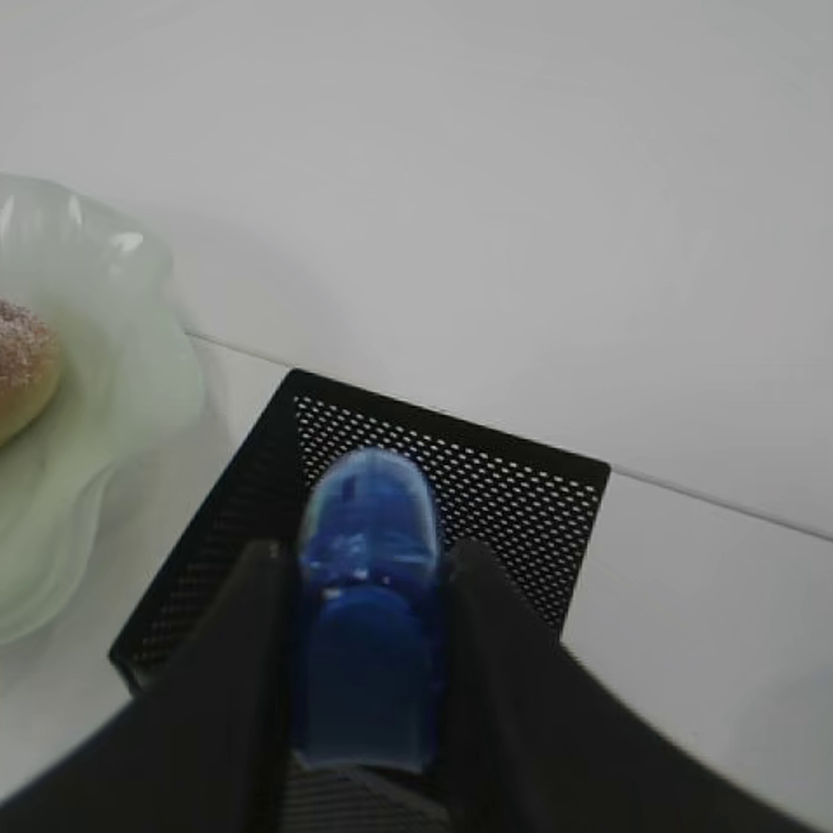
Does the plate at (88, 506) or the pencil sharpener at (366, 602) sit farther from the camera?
the plate
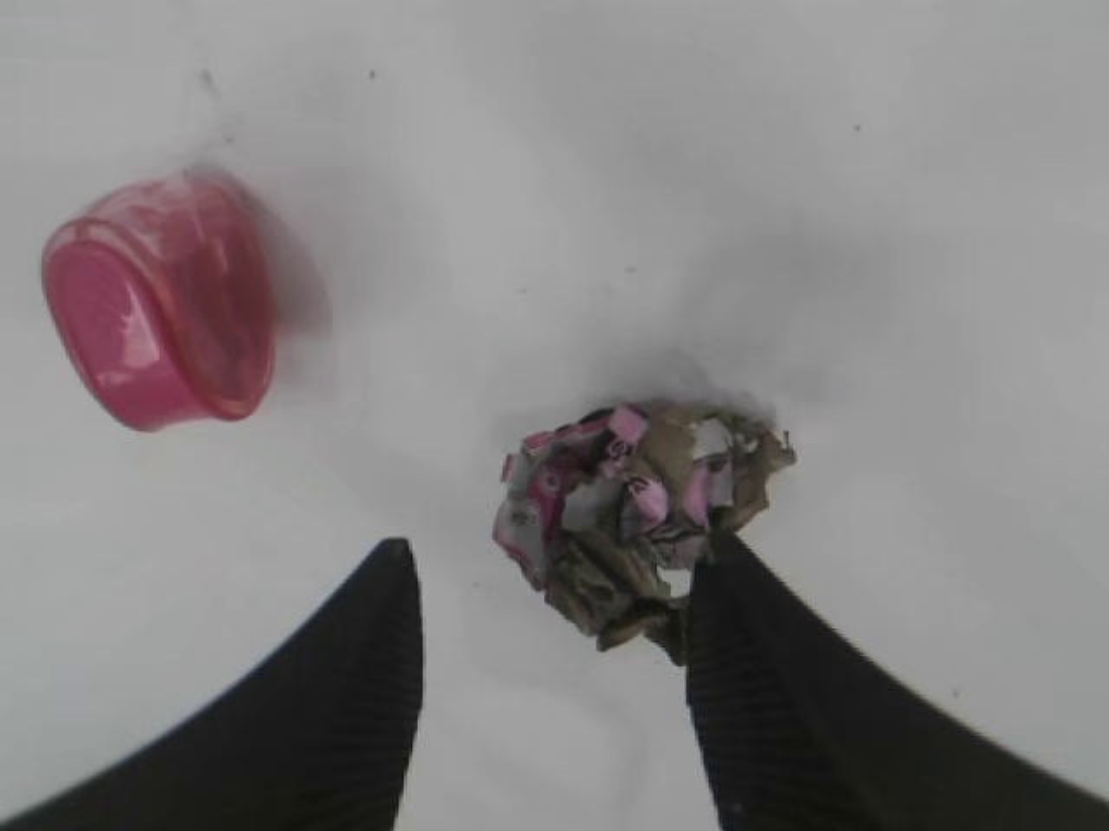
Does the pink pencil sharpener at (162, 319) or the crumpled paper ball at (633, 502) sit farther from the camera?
the crumpled paper ball
